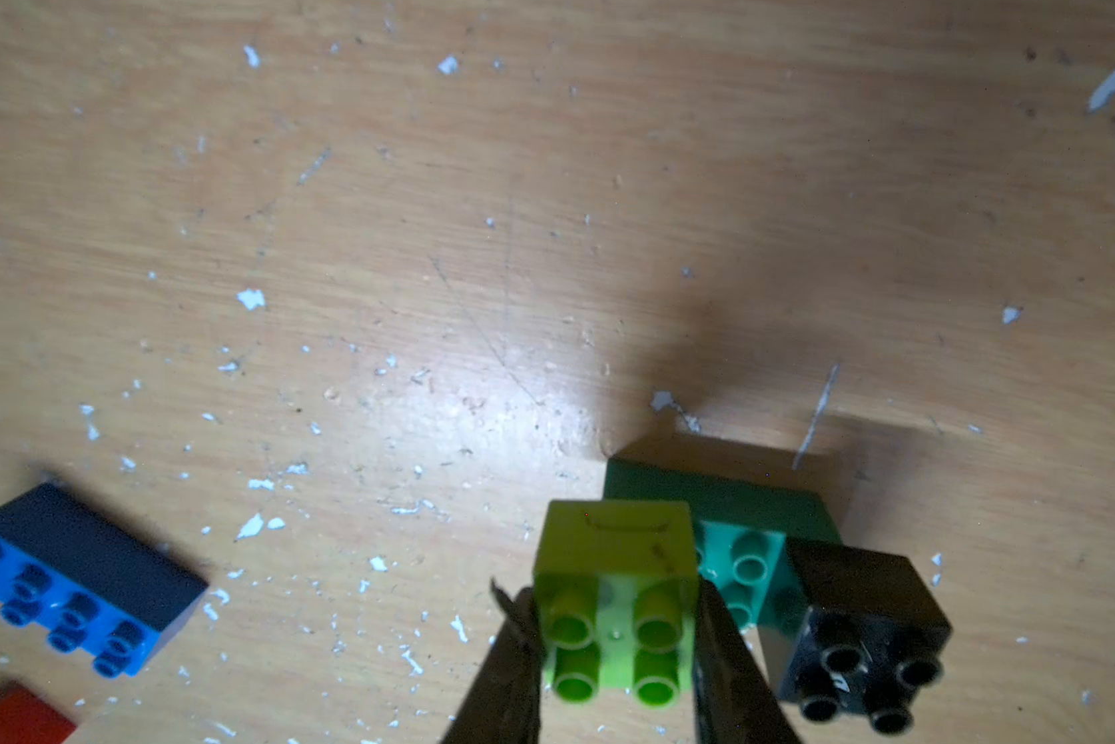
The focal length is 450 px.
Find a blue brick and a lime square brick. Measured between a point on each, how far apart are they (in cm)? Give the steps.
Blue brick: pixel (72, 576), depth ≈ 14.7 cm
Lime square brick: pixel (615, 570), depth ≈ 8.1 cm
Difference across the image ≈ 17.9 cm
Depth difference = 14.7 − 8.1 = 6.6 cm
Distance = √(difference across the image² + depth difference²) = √(17.9² + 6.6²) = 19.1 cm
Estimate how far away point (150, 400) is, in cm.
13.9
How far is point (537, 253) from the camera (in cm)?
11.1
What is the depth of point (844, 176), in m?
0.099
